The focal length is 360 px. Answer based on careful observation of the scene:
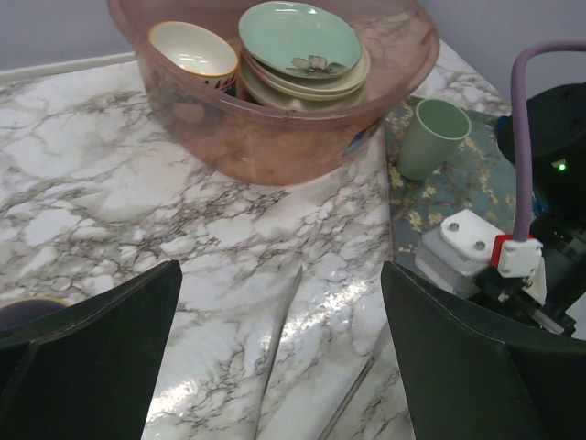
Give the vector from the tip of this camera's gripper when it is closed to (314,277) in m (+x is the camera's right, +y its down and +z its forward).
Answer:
(0.030, 0.047, 0.296)

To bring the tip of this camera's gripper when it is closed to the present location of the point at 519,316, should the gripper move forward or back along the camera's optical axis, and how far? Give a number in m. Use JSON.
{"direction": "forward", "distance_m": 0.075}

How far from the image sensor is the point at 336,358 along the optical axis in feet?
1.312

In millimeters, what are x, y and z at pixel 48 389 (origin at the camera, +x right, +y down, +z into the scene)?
(-50, 33, 71)

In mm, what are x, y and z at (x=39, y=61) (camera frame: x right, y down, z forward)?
(-382, -243, 531)

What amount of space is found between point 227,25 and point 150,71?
9.26 inches

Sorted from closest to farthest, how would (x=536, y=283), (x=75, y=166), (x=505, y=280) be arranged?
(x=505, y=280)
(x=536, y=283)
(x=75, y=166)

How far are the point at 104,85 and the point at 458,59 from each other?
710 mm

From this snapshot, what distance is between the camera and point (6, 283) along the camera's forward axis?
36.8 centimetres

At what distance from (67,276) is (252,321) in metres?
0.206

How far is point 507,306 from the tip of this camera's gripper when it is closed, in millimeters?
164

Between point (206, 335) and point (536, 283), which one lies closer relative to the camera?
point (536, 283)

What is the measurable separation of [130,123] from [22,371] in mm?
509

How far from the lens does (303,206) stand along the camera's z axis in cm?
49.5

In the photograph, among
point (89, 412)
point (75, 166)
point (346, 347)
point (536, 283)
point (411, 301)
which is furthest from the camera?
point (75, 166)

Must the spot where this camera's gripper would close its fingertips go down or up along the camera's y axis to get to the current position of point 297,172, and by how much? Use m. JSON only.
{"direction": "up", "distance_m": 0.086}

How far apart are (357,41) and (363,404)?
534 millimetres

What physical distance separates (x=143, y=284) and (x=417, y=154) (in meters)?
0.462

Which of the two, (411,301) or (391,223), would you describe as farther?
(391,223)

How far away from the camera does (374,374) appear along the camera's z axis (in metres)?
0.400

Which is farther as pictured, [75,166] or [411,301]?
[75,166]

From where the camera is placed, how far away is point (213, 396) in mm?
356

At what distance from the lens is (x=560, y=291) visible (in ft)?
0.796

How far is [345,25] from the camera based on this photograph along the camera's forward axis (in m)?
0.602

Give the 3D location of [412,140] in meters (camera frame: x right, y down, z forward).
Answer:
(0.162, -0.116, 0.495)

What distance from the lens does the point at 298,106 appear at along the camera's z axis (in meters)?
0.540

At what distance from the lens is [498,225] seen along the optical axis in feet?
1.784
